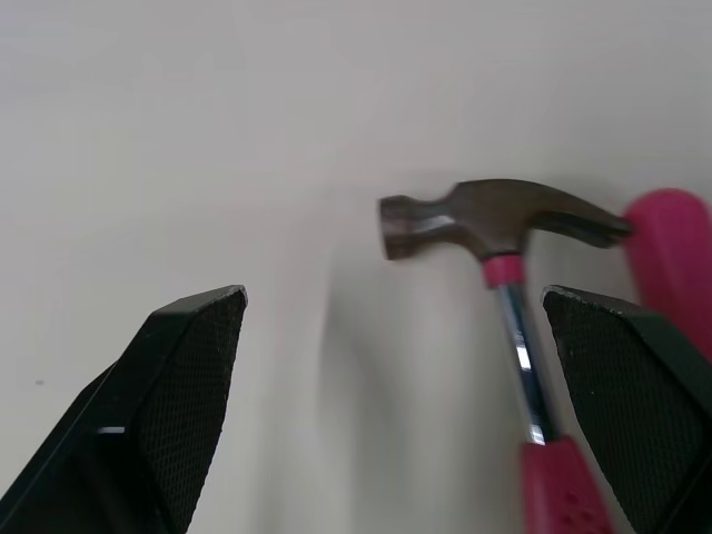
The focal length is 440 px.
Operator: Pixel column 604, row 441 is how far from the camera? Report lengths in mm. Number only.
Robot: 77
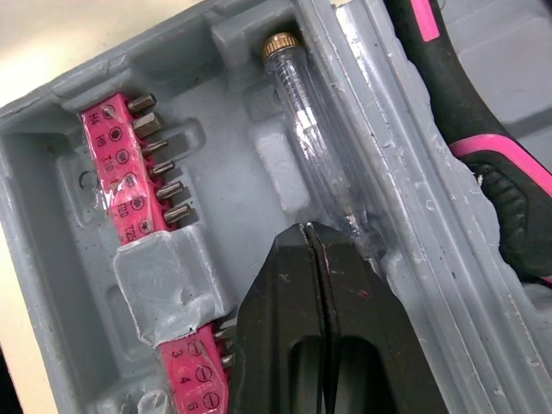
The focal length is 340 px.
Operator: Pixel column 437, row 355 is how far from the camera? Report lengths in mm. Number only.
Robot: 88
